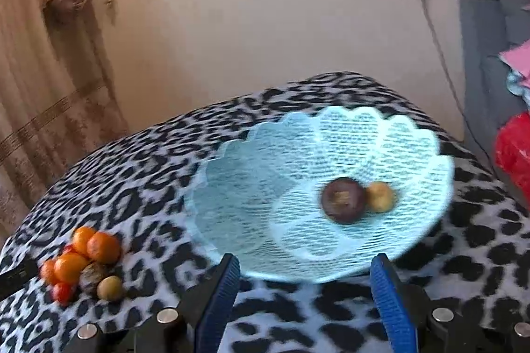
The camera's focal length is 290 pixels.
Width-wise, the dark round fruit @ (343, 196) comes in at 3.9 centimeters.
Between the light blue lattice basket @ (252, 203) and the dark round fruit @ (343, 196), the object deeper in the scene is the light blue lattice basket.
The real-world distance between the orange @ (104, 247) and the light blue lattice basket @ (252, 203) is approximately 17.6 centimeters.
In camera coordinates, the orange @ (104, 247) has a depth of 25.5 centimeters.
